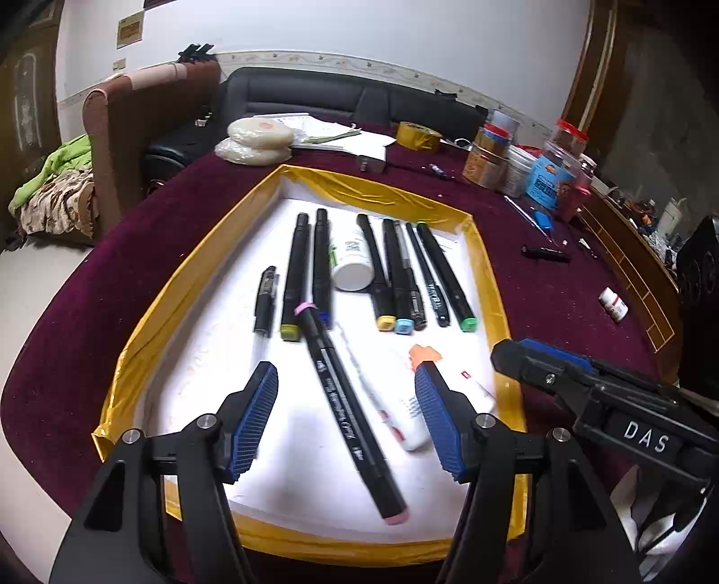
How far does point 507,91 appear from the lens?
3.838 feet

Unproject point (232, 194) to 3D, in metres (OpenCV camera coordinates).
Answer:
(-0.134, -0.121, 0.295)

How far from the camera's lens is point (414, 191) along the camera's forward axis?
1.270 ft

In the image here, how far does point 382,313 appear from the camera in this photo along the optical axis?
0.20 m

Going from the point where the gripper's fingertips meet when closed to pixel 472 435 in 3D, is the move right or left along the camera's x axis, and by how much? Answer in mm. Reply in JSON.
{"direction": "right", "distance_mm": 39}

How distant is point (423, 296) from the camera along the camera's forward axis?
0.762 ft

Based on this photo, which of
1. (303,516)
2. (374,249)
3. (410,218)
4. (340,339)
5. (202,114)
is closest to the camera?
(303,516)

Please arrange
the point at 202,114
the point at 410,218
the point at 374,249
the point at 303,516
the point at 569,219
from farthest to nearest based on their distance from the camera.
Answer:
the point at 202,114, the point at 569,219, the point at 410,218, the point at 374,249, the point at 303,516

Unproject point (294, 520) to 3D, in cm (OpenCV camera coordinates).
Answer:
(-2.6, 11.5, 10.6)

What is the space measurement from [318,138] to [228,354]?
0.45m

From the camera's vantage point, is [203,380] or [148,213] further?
[148,213]

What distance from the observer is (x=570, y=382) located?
0.08 metres

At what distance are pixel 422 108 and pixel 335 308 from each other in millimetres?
1507

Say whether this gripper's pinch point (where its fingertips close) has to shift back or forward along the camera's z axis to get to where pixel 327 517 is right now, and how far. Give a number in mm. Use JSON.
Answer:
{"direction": "back", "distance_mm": 20}

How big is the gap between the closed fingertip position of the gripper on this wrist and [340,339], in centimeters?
5.9

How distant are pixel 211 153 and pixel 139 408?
0.41 m

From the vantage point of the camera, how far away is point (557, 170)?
39.7 centimetres

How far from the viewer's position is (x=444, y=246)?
29.0 centimetres

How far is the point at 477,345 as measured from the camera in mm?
205

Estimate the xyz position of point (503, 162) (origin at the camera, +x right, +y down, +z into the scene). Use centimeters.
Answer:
(30.9, -25.9, 43.2)

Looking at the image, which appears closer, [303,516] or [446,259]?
[303,516]

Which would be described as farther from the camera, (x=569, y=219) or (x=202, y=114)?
(x=202, y=114)

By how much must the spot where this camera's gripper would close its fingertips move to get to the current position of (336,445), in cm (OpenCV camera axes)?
(-0.5, 5.0, 1.0)

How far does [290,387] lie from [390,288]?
111mm

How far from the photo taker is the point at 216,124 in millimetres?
1175

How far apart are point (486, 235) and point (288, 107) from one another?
1380mm

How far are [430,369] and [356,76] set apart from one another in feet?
5.64
